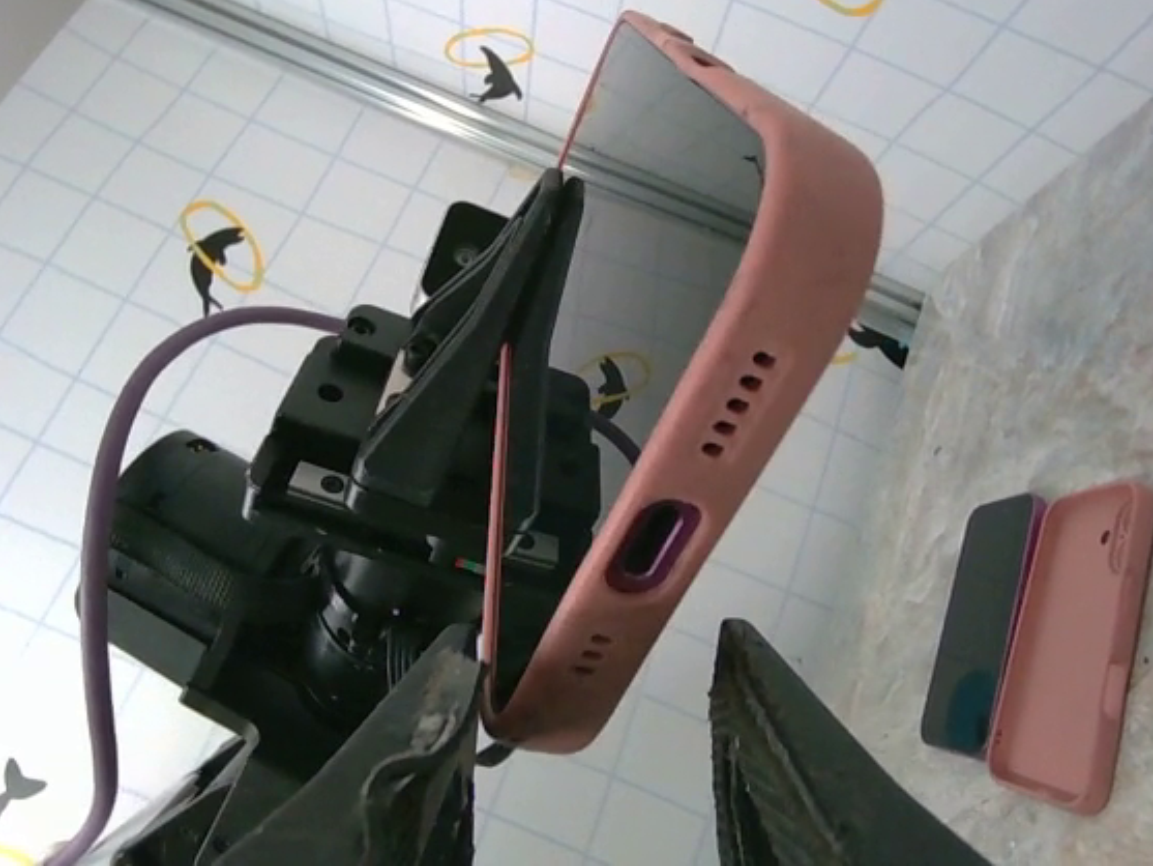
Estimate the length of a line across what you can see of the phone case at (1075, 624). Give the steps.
Real size ≈ 15.0 cm
Edges: (1044, 798), (1100, 488)
Apparent size = √((1100 − 1044)² + (798 − 488)²) = 315 px
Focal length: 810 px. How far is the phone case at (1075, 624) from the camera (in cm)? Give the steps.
Depth = focal length × real size ÷ apparent size = 810 × 15.0 ÷ 315 = 38.6 cm
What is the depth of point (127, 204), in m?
0.803
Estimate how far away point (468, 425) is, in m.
0.187
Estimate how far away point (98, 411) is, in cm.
73.9
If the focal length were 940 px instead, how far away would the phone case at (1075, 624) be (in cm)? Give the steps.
Depth = focal length × real size ÷ apparent size = 940 × 15.0 ÷ 315 = 44.8 cm
